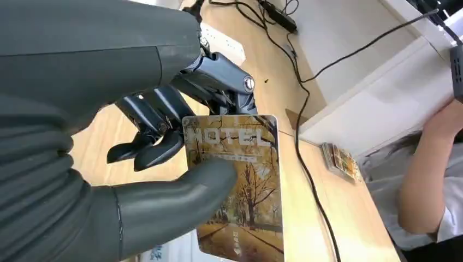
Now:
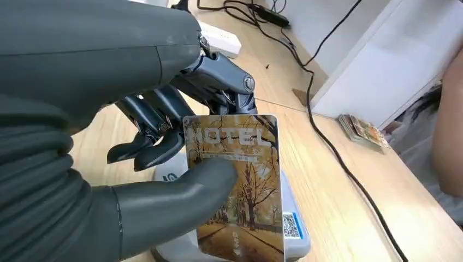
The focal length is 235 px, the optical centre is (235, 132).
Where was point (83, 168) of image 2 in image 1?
hidden
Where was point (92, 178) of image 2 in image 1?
hidden
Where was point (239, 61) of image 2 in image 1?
hidden
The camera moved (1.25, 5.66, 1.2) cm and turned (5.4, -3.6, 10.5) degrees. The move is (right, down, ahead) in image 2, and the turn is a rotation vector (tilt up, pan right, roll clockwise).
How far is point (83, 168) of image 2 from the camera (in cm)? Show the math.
In image 1: hidden, so can't triangulate
Depth by eye ≈ 17.3 cm
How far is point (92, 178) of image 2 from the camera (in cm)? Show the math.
In image 1: hidden, so can't triangulate
Depth by eye ≈ 17.1 cm
